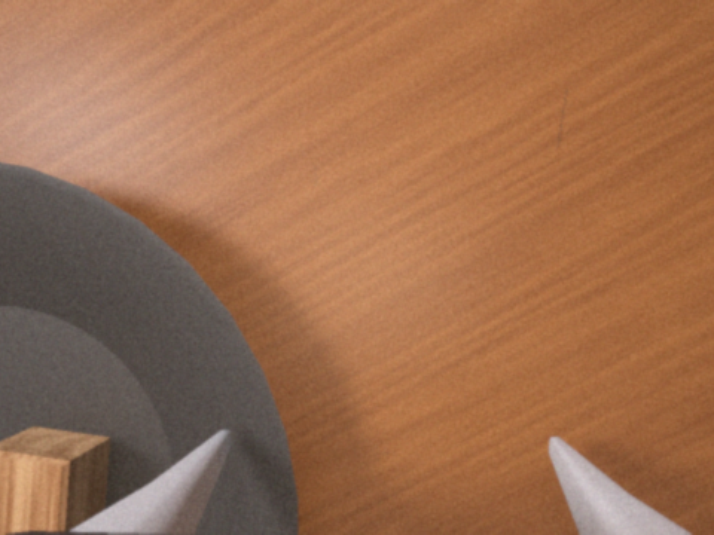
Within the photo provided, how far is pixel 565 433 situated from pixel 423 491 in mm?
42

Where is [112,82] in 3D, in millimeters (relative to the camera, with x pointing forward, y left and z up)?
(159, 69, 52)

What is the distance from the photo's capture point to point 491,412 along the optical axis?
0.479 ft

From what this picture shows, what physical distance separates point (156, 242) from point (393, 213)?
60 millimetres

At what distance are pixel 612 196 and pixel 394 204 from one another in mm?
57

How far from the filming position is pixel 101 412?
0.522ft

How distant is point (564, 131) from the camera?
14.0 cm

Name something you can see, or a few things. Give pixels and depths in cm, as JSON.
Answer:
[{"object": "plate", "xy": [73, 348], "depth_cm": 15.9}, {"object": "block", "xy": [43, 482], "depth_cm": 14.1}]

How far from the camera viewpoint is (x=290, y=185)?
0.15m

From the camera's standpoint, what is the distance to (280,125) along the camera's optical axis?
15.2 cm

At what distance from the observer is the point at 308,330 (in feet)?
0.50

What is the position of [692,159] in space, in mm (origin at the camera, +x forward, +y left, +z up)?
(135, -86, 28)

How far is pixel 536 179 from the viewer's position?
0.465 feet

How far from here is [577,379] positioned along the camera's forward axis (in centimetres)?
14.2

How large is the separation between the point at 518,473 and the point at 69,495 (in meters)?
0.12
